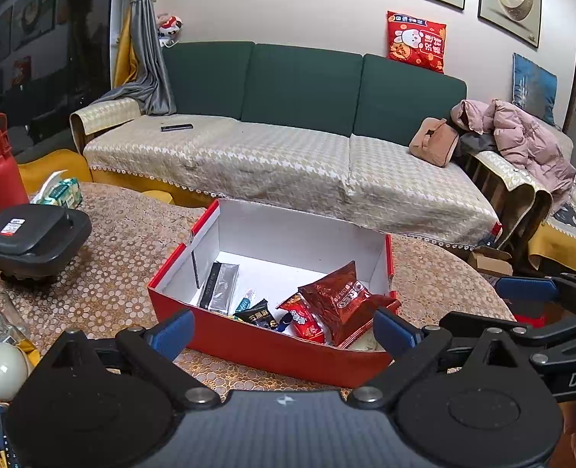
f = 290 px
### Give me the range from the camera to the dark red foil bag at (340, 297). In cm, please. Digits only.
30.1

### distance from camera to the red packet at (304, 320), in cm? Digits only.
33.8

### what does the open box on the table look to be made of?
Cardboard, it seems

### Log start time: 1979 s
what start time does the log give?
The log start time is 1979 s.

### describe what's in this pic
Black robot grippers are in front of an open box of packaged items on a patterned table, with a green-backed sofa behind it.

### The tissue pack at (60, 190) is less than 30 cm from camera, true? Yes or no?
No

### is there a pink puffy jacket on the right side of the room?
Yes, there is.

### What distance separates the dark red foil bag at (340, 297) from the tissue pack at (60, 190), in cm? Digits only.
64.6

